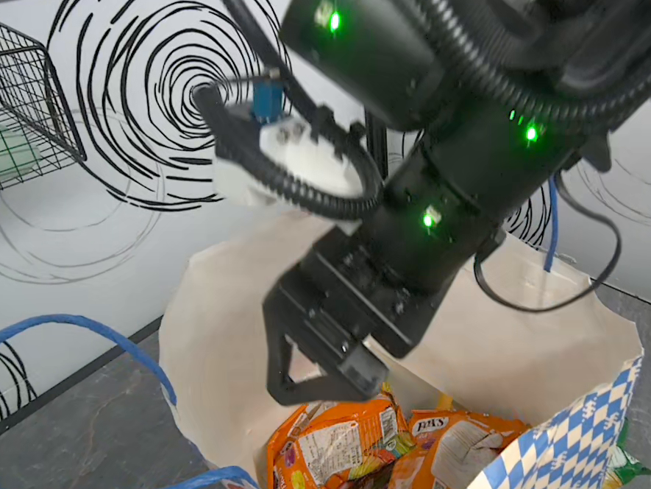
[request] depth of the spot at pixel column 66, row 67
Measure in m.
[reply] 0.61m
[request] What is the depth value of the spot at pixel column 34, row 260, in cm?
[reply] 66cm
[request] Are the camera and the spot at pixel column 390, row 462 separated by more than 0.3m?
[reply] yes
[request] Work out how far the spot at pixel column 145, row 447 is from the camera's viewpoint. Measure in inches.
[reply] 23in
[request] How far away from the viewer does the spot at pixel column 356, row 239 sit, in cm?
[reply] 24cm
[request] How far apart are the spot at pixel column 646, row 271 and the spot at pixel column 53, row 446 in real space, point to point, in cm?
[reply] 79cm
